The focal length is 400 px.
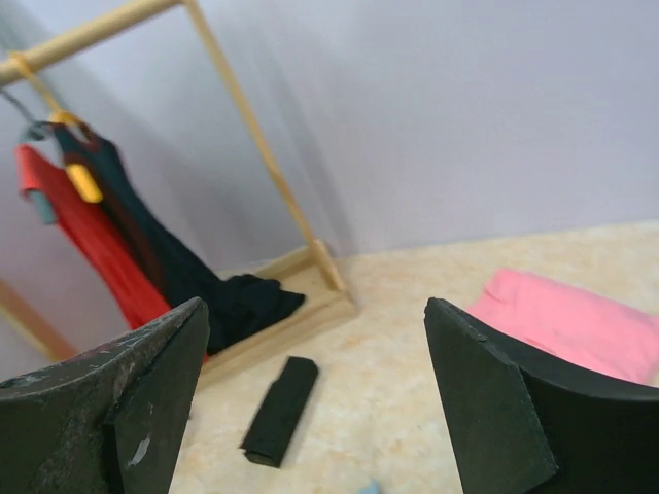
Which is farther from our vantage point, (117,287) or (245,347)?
(245,347)

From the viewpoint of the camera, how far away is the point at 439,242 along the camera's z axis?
32.12 inches

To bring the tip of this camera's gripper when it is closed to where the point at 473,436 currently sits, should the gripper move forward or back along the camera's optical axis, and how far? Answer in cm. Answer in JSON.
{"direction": "back", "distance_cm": 4.6}

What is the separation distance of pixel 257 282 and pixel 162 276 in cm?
27.0

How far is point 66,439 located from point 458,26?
66.4cm

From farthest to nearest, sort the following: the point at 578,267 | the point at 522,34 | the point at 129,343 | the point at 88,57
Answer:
the point at 88,57
the point at 578,267
the point at 522,34
the point at 129,343

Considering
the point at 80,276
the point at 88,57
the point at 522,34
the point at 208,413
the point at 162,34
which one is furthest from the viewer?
the point at 80,276

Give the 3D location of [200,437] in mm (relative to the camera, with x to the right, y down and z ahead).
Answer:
(-206, 299, 639)

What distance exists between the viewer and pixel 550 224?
0.716m

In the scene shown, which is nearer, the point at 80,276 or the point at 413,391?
the point at 413,391

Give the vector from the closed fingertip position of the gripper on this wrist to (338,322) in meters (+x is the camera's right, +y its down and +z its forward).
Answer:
(0.020, 0.110, 0.578)

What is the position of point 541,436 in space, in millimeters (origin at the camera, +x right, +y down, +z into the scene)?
(38, 33, 72)

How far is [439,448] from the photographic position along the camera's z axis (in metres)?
0.485

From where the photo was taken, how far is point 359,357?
2.130ft

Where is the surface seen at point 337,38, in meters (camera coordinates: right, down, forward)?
(0.012, -0.340, 0.643)

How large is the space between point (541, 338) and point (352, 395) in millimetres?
273

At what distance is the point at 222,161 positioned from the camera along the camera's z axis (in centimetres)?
87.0

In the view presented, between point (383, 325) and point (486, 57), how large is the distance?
0.447m

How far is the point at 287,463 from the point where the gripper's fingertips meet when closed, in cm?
48.1

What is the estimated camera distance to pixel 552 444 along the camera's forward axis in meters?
0.068

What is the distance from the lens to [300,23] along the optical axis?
64.6 cm

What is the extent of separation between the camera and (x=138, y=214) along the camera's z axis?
1.883ft

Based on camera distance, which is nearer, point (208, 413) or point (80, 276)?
point (208, 413)

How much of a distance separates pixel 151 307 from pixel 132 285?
0.044 metres

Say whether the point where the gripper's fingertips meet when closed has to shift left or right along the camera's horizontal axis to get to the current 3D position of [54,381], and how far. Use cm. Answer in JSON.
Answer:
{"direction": "left", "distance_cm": 4.7}

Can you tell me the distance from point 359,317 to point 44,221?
0.491m

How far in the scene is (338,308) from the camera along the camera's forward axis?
713 mm
